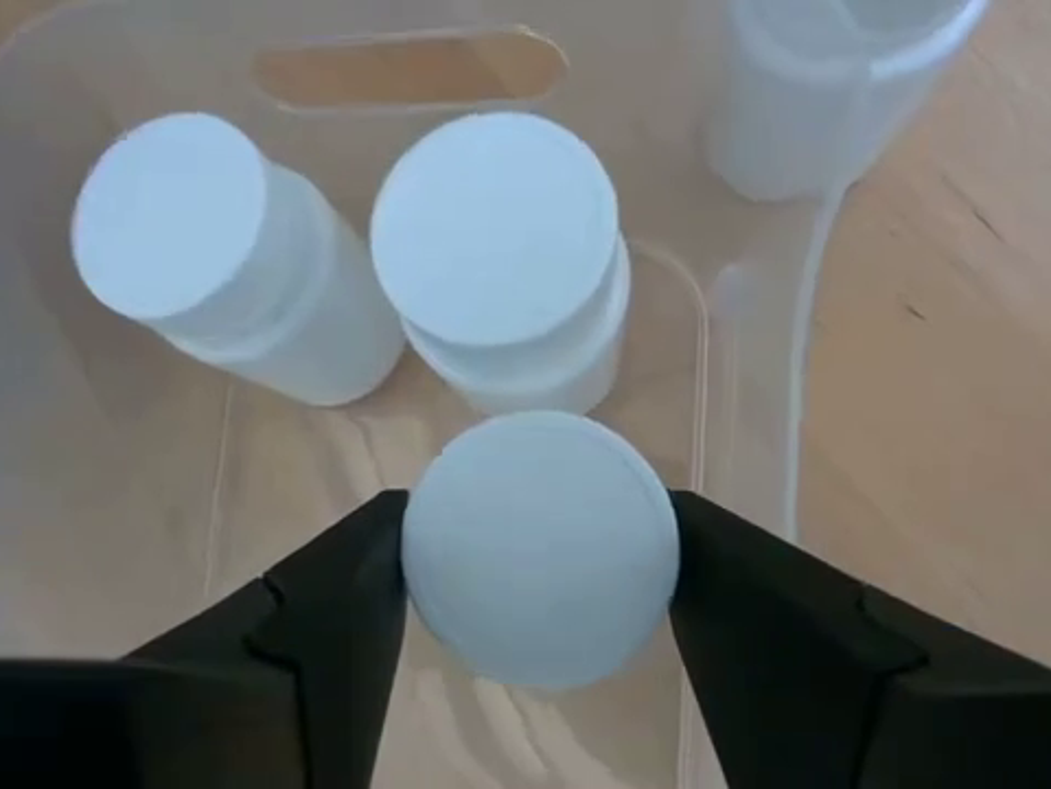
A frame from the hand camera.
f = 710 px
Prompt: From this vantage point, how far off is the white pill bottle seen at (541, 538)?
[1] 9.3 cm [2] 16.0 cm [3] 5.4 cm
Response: 1

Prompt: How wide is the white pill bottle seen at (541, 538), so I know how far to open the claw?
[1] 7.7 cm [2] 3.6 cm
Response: 2

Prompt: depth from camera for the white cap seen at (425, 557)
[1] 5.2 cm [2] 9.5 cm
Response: 2

